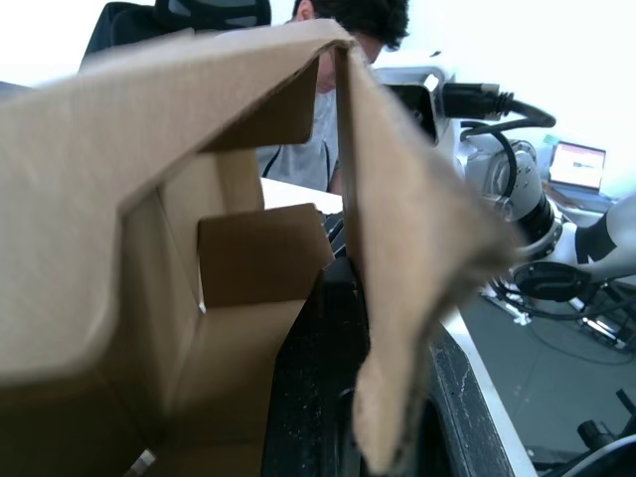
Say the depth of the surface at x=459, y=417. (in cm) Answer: 5.8cm
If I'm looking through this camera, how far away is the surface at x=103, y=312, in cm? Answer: 6.7cm
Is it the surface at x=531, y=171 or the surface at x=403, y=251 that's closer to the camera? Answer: The surface at x=403, y=251
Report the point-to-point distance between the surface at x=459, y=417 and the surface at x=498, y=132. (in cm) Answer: 26.0cm
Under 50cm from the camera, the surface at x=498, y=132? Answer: Yes
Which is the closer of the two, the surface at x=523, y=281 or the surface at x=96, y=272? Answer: The surface at x=96, y=272
